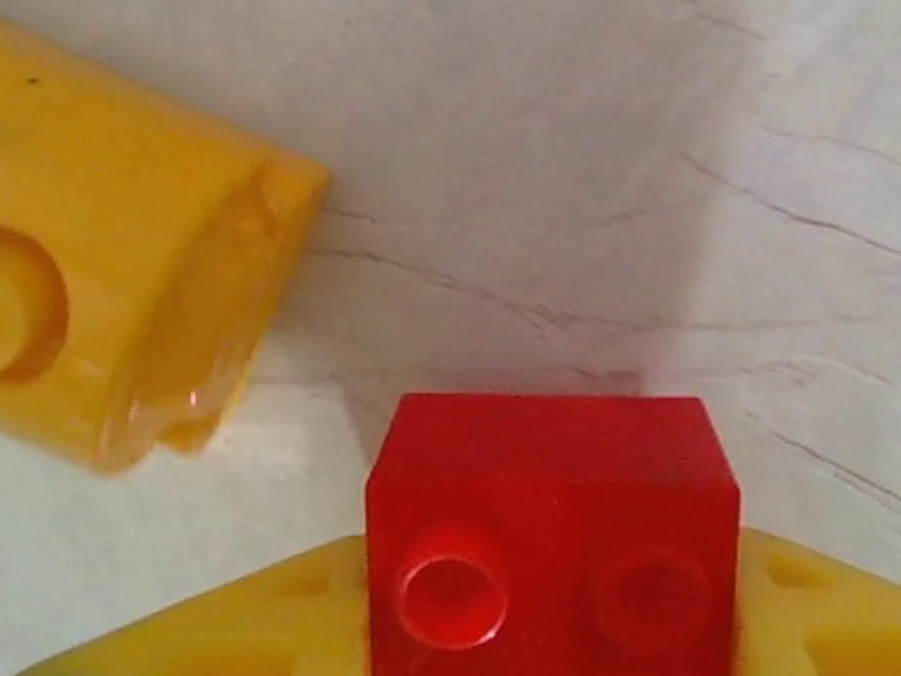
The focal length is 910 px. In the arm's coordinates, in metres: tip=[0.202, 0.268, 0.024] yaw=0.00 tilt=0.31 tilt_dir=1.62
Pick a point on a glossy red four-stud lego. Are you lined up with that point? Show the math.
Glossy red four-stud lego: pixel (552, 575)
Spot straight below the gripper: (548, 585)
Gap right in the picture ≈ 0.000 m
Gap up in the picture ≈ 0.010 m
Picture right, in the arm's axes = (cos(yaw), sin(yaw)) = (cos(0.00), sin(0.00)) = (1.000, 0.000)
Picture up, in the arm's axes = (-sin(yaw), cos(yaw)) = (0.000, 1.000)
Move = gap right × picture right + gap up × picture up = 0.000 × (1.000, 0.000) + 0.010 × (0.000, 1.000) = (0.000, 0.010) m
Target = tip + move = (0.202, 0.268) + (0.000, 0.010) = (0.202, 0.278) m
Distance to move = √(0.000² + 0.010²) = 0.010 m
Lined up (within 0.02 m)? 0.010 < 0.02, so yes
